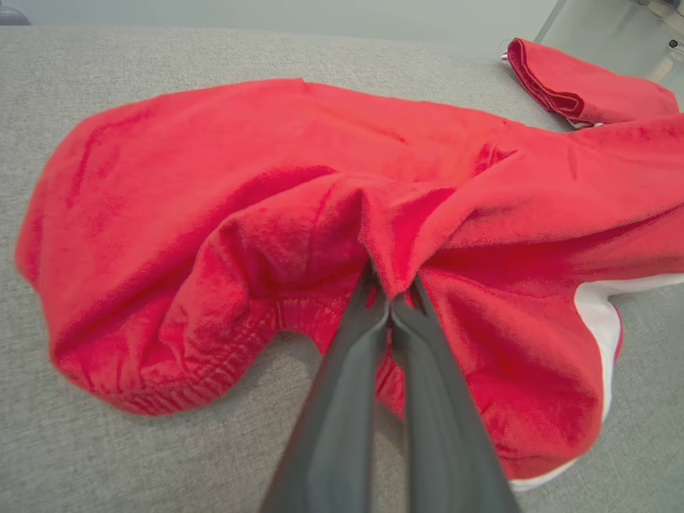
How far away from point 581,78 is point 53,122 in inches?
17.41

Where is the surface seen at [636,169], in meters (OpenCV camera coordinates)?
(0.151, -0.044, 0.159)

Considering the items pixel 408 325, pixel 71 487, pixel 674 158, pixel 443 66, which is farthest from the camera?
pixel 443 66

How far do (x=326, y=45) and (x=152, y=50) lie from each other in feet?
0.445

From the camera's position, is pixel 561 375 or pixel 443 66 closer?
pixel 561 375

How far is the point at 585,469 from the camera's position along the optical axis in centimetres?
15.0

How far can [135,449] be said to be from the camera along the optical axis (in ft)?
0.381

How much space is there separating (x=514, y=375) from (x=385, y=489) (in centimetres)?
6.3

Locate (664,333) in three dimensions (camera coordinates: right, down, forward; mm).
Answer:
(206, 50, 199)

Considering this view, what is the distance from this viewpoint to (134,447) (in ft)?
0.381

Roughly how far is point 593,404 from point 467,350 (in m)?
0.046

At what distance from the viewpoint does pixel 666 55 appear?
2333 millimetres

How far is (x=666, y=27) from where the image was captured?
9.226 ft

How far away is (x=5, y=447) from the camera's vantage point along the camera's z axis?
4.29 inches

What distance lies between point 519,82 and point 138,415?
406mm

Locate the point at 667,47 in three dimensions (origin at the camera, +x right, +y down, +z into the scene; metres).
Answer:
(2.698, -1.745, 2.457)

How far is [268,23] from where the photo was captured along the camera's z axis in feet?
1.718

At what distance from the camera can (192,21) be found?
0.492 m

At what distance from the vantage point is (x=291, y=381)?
0.445ft

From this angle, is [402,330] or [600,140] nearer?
[402,330]

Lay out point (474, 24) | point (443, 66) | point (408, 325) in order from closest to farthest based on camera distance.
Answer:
point (408, 325)
point (443, 66)
point (474, 24)

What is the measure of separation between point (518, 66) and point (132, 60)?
339 mm
